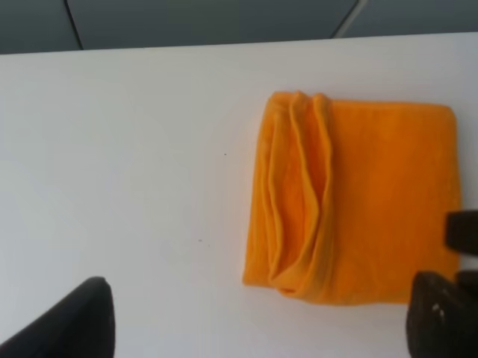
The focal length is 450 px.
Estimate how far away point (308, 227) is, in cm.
34.4
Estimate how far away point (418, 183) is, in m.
0.385
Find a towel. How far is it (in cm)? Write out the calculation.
Position in the image: (355, 204)
Endpoints: (347, 304), (366, 102)
Size in the image = sqrt((366 - 347)**2 + (304 - 102)**2) = 203 px
Actual size ~ 17.7 cm
Depth = focal length * actual size / size in the image = 450 * 17.7 / 203 = 39.2 cm
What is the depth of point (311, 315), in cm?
40.6
